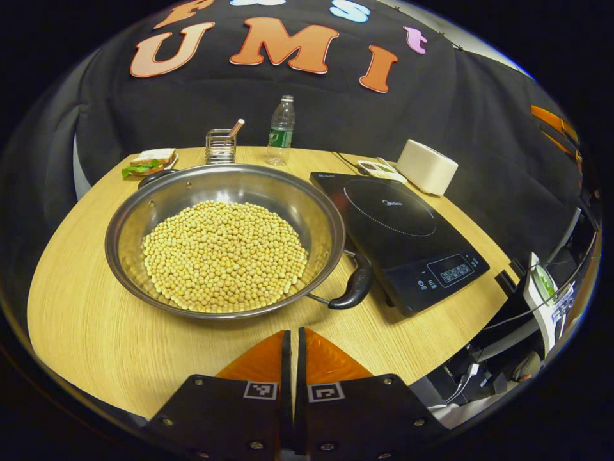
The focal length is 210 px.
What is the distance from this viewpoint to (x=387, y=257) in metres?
0.254

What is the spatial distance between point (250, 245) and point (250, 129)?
0.656 meters

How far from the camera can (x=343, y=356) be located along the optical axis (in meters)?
0.102

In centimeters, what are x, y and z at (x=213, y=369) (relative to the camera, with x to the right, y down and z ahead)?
(-8.5, 14.9, 13.5)

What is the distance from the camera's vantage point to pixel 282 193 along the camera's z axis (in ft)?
1.028

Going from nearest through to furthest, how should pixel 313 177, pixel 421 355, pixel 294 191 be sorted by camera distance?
pixel 421 355, pixel 294 191, pixel 313 177

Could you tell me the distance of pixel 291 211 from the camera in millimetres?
308

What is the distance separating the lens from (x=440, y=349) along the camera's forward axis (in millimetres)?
189

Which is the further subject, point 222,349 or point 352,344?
point 352,344

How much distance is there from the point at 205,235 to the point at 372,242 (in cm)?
22.7

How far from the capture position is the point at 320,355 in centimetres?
10.4

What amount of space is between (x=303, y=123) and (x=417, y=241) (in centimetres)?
68.9

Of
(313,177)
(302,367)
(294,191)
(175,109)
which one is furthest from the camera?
(175,109)

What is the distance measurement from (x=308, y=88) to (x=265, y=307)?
836 mm

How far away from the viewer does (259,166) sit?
313 millimetres

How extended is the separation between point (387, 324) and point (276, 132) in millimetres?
539

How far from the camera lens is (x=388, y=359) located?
0.177 metres

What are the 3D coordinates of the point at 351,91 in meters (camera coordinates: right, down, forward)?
(0.196, -0.652, 0.646)

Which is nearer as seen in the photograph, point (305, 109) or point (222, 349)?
point (222, 349)

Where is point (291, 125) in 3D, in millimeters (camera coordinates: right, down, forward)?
(-36, -325, 488)

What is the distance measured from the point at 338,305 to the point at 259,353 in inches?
2.98

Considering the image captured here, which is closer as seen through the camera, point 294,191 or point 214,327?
point 214,327

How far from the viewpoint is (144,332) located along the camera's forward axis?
0.137 metres
